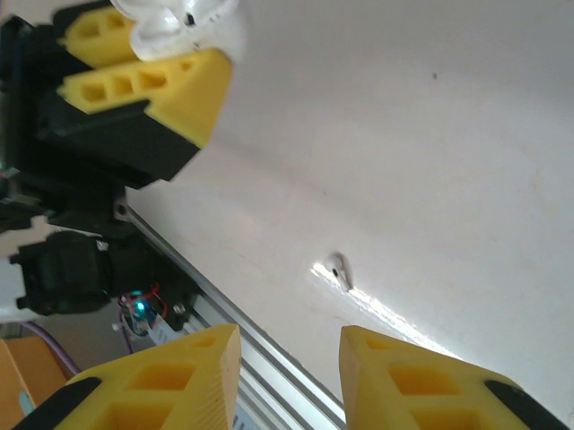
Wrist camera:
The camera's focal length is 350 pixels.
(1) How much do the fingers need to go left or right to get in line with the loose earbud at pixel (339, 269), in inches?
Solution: Right: 1.8 inches.
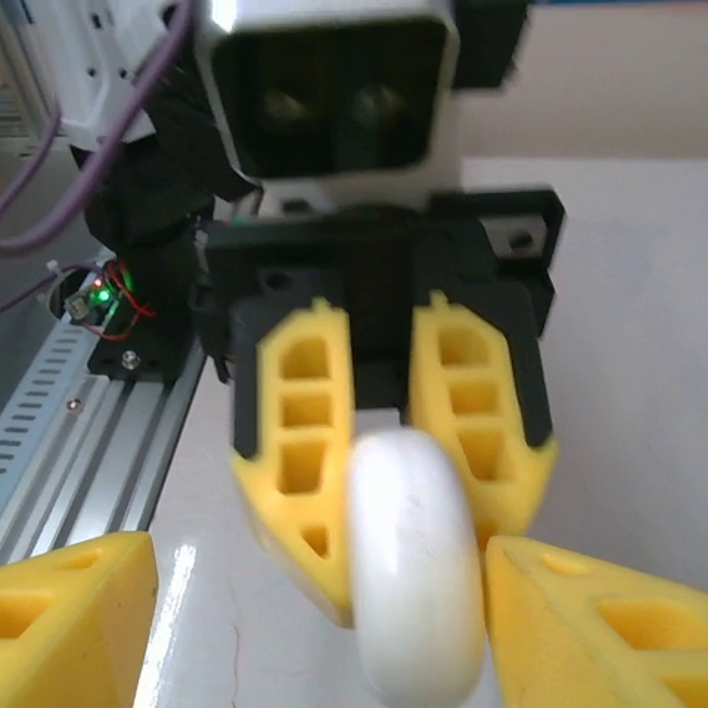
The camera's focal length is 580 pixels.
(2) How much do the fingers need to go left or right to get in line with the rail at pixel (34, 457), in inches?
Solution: Left: 7.3 inches.
